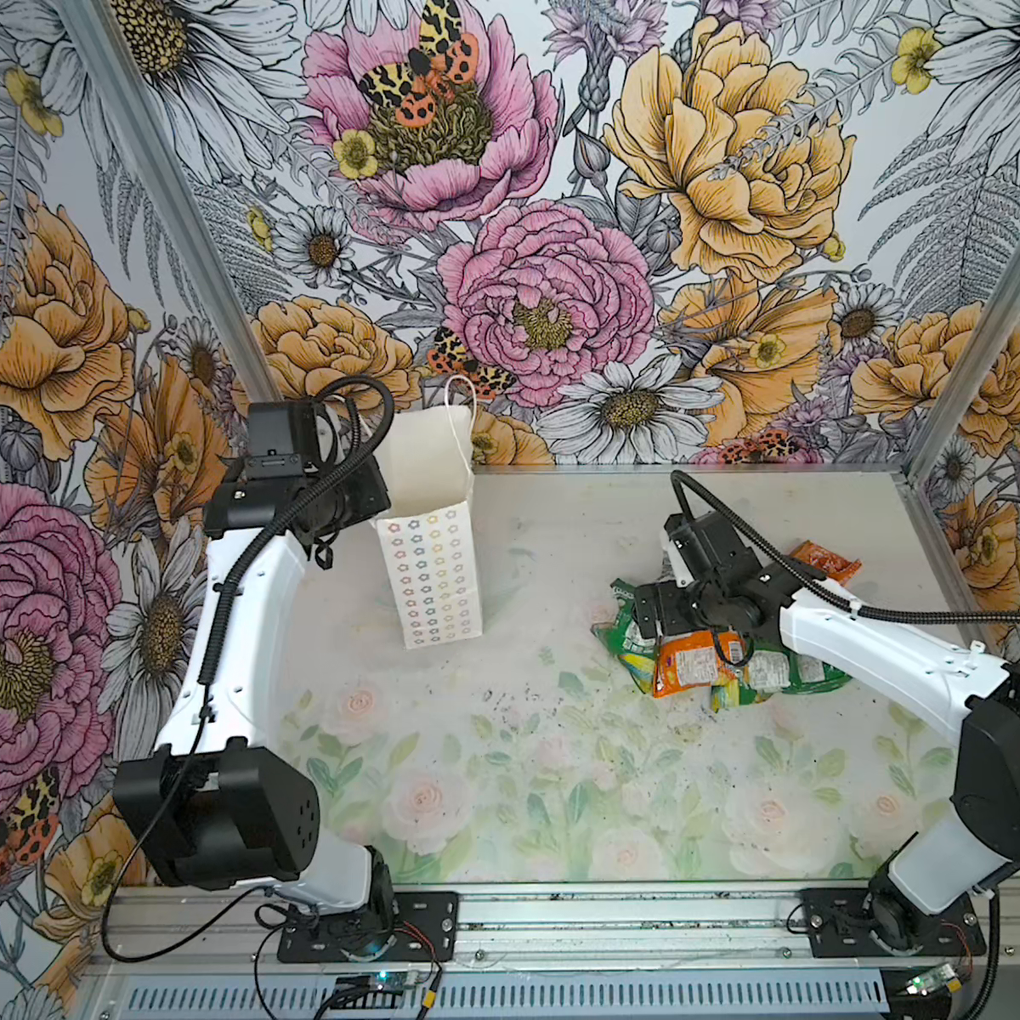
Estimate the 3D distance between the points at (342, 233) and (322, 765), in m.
0.75
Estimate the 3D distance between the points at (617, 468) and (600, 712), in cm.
52.6
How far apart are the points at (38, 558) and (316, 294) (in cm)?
53.3
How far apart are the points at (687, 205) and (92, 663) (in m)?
0.95
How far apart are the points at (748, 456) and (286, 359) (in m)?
0.85
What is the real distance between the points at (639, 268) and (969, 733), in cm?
77.2
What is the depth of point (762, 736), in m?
0.91
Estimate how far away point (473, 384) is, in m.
1.13
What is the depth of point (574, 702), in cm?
93.6
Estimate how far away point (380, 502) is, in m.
0.71
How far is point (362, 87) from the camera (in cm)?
79.7
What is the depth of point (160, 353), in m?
0.86
